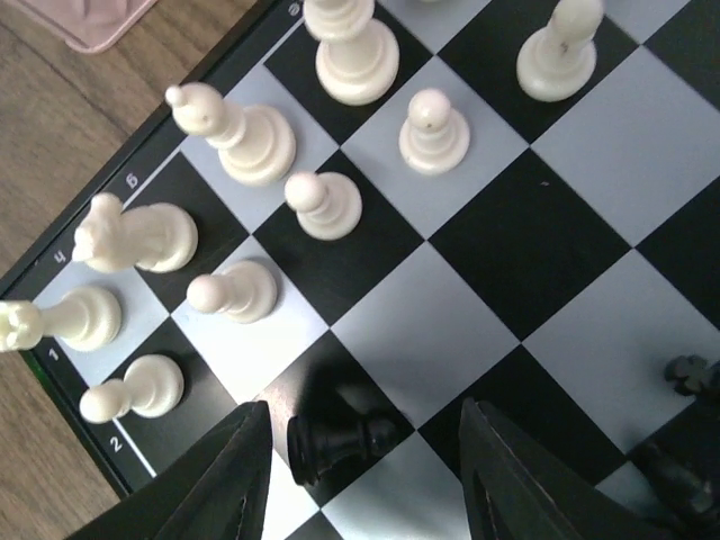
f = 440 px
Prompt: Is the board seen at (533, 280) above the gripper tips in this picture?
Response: Yes.

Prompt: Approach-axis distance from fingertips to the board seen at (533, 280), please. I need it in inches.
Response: Around 0.7 in to go.

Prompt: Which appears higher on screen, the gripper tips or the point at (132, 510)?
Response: In the 2D image, the gripper tips appear higher than the point at (132, 510).

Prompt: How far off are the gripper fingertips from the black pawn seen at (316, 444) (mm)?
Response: roughly 11 mm

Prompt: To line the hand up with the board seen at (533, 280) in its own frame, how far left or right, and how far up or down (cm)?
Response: You'd move 3.8 cm right and 2.8 cm up.

